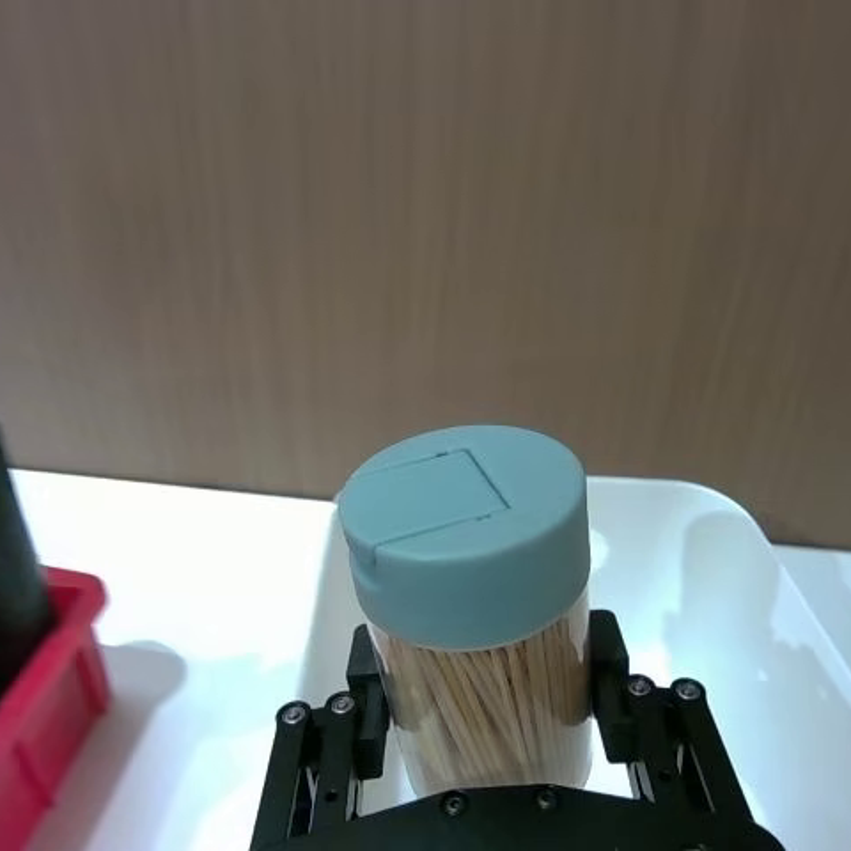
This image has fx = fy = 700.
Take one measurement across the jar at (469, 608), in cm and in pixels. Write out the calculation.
Physical size ≈ 4.0 cm
Endpoints: (367, 616), (586, 601)
Apparent size = √((586 − 367)² + (616 − 601)²) = 220 px
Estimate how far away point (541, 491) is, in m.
0.121
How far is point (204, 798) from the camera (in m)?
0.311
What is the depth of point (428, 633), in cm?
11.7
